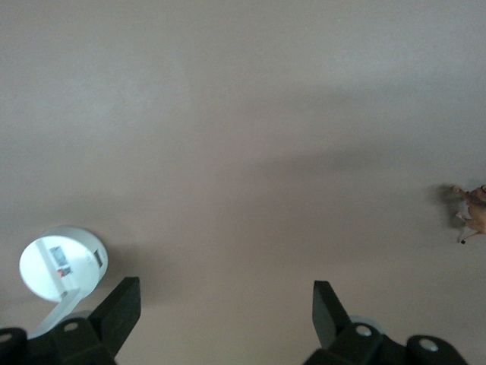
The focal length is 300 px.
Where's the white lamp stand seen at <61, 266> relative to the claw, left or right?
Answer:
left
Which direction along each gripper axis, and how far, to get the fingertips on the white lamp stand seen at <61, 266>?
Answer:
27.7 cm to the left, then 8.9 cm down, then 28.4 cm forward
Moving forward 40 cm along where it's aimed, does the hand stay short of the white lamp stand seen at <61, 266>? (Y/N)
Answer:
N
